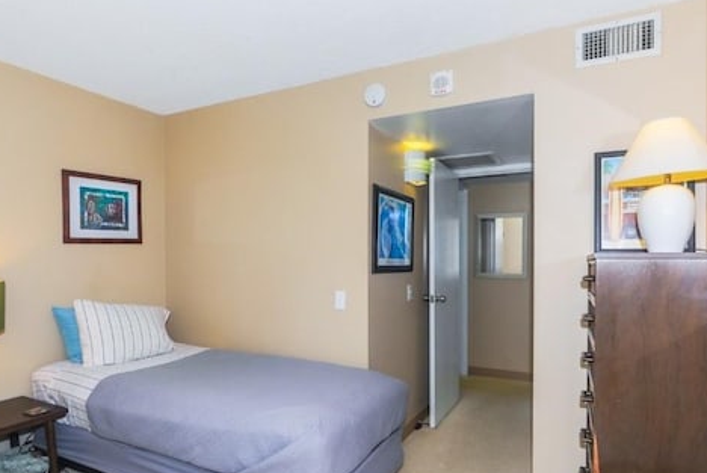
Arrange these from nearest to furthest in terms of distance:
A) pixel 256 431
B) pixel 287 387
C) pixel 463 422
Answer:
pixel 256 431, pixel 287 387, pixel 463 422

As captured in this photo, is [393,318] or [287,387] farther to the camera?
[393,318]

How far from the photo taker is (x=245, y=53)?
254 centimetres

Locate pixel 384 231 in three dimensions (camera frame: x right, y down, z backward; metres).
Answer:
(0.21, -0.02, -3.02)

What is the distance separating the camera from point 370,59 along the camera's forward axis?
265cm

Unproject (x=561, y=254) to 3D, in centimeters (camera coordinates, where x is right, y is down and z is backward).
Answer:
(102, 9, -224)

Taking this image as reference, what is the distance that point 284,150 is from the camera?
306 cm

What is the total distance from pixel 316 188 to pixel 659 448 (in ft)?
7.19

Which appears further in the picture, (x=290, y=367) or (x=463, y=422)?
(x=463, y=422)

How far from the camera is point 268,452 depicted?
1.75 m

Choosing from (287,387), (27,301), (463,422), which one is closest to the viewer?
(287,387)

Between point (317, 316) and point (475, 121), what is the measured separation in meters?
1.58

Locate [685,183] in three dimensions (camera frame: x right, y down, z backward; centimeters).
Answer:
(143, -22, -198)

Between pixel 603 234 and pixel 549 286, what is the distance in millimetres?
344

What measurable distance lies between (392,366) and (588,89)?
2.05m

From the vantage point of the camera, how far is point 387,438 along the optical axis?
232 centimetres

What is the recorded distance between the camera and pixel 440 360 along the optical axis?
3527 mm

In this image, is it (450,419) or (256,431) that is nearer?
(256,431)

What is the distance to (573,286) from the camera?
221 cm

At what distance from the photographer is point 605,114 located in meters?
2.19

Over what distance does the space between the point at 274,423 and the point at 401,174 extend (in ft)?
7.00

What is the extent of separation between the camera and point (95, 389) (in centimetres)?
228

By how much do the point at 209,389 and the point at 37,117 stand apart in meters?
2.01
